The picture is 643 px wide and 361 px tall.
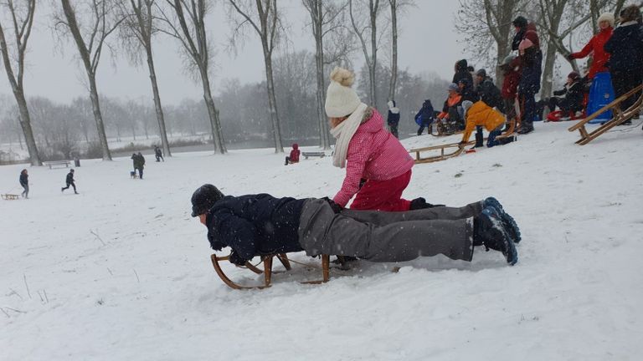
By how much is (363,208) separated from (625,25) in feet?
20.1

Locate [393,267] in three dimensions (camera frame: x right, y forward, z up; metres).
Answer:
(0.66, 3.28, -0.80)

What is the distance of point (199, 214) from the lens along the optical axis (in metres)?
3.60

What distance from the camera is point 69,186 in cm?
1661

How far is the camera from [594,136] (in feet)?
19.6

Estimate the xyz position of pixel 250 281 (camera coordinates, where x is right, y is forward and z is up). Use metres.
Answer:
(-0.78, 3.96, -1.11)

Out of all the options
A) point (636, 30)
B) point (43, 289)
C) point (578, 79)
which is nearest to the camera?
point (43, 289)

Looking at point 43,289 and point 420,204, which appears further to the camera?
point 43,289

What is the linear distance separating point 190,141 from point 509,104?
6429 cm

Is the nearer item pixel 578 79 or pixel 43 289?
pixel 43 289

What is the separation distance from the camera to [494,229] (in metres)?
2.75

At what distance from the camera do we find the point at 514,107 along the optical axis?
29.8ft

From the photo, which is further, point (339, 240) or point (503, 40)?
point (503, 40)

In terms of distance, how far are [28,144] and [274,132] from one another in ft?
56.6

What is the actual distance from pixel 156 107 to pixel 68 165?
24.1 ft

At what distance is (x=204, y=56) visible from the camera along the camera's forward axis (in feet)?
83.1

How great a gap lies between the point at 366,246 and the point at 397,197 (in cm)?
89

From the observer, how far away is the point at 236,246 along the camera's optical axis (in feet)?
10.7

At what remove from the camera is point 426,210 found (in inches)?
136

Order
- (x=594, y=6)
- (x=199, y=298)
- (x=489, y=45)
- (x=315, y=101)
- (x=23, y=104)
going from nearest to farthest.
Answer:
(x=199, y=298) < (x=594, y=6) < (x=489, y=45) < (x=23, y=104) < (x=315, y=101)

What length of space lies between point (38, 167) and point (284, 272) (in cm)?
2799

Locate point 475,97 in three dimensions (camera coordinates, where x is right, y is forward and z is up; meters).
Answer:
(4.55, 10.56, 2.45)

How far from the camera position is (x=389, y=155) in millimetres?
3619
